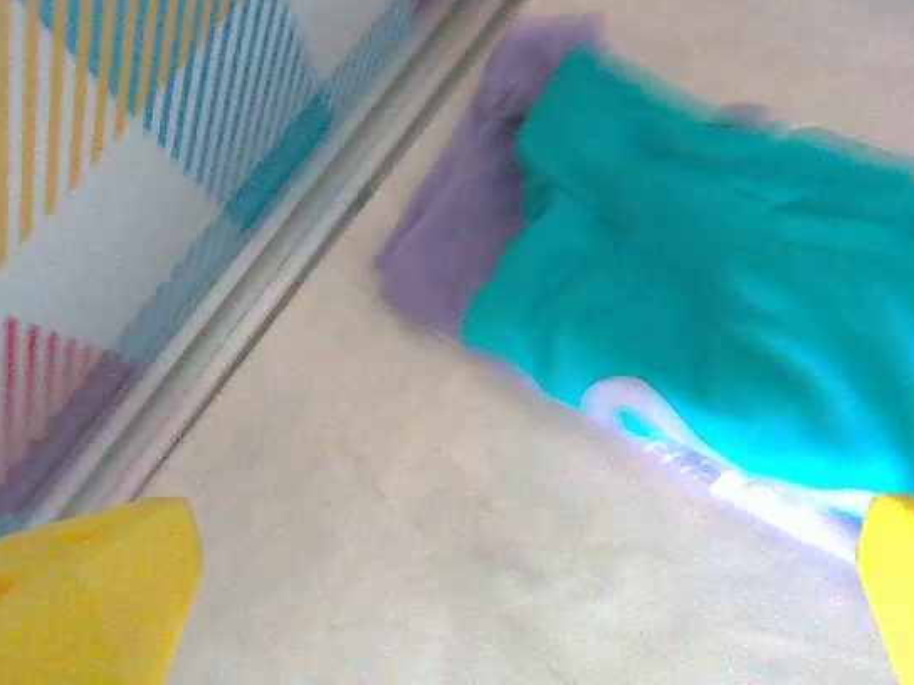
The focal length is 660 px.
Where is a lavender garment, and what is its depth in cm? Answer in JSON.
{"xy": [452, 224], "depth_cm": 28.3}
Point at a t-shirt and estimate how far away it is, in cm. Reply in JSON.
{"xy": [785, 282], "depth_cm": 23.6}
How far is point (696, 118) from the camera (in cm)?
27.1
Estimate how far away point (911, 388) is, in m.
0.21
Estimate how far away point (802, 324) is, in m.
0.23
